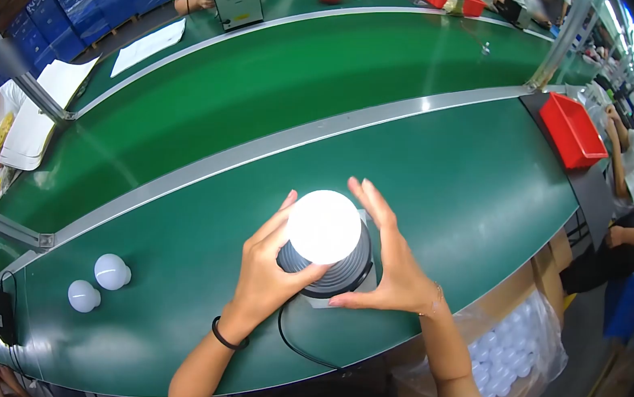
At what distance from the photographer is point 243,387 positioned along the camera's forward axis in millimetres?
273

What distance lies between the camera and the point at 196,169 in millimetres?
380

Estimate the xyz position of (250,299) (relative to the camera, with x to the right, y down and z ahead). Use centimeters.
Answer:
(-6.3, 9.6, 21.7)

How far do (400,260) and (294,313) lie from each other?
189 mm

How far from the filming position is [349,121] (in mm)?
437

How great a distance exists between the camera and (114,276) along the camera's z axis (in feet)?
0.924

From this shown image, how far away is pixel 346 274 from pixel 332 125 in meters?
0.276

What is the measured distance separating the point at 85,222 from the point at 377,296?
55.2 cm

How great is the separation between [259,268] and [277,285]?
2.3cm

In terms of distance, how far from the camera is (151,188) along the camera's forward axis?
0.368 metres

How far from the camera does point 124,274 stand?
0.300 m

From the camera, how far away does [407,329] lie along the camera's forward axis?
0.311 meters

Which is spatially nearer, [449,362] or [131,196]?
[449,362]

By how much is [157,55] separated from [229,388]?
0.869 meters

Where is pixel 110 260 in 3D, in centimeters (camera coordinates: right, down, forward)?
(-33.1, 9.7, 28.8)

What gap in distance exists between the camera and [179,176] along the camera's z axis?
37.6cm

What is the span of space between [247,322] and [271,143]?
11.25 inches

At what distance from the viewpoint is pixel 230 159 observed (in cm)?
39.1

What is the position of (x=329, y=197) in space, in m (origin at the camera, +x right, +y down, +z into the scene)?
(0.010, -0.001, 0.211)

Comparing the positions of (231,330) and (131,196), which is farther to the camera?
(131,196)
